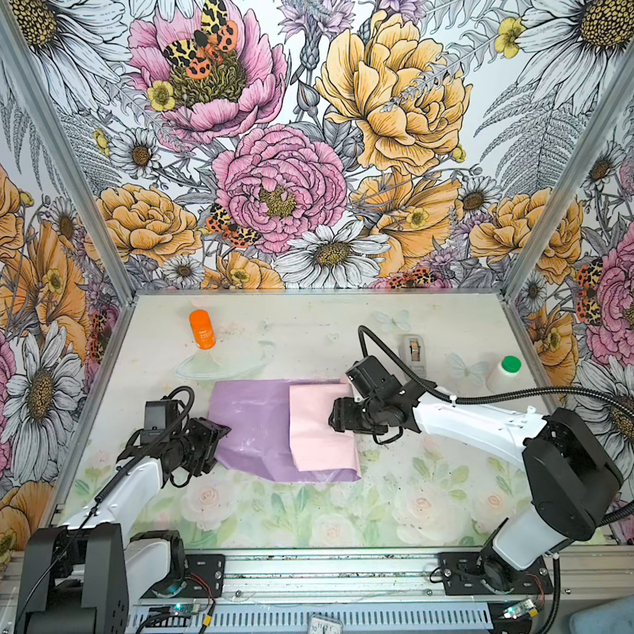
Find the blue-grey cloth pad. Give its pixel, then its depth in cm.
(633, 614), 68.6 cm
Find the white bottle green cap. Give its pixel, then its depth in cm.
(511, 365), 94.3 cm
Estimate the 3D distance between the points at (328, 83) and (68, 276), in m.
0.750
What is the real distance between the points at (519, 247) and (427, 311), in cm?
31.8
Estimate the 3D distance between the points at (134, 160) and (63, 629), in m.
0.921
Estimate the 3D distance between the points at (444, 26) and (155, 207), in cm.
77.5
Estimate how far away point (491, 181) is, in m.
1.019
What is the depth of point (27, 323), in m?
0.829
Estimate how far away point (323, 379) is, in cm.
104.6
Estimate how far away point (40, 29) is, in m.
0.770
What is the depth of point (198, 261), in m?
1.215
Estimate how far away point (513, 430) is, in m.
0.499
